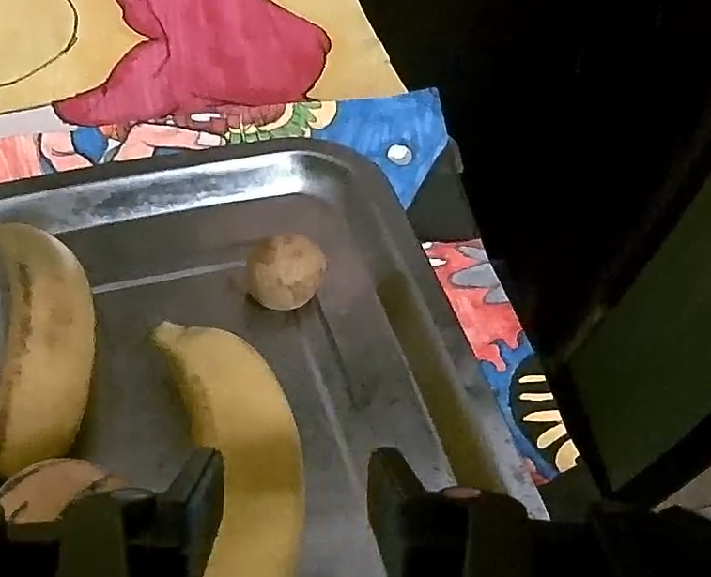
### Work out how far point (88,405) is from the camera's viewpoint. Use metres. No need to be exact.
0.22 m

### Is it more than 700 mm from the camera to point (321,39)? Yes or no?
no

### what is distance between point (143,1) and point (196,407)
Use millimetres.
288 mm

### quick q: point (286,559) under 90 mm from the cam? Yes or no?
no

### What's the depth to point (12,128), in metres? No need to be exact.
0.29 m

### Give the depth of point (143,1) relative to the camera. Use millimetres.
379 mm

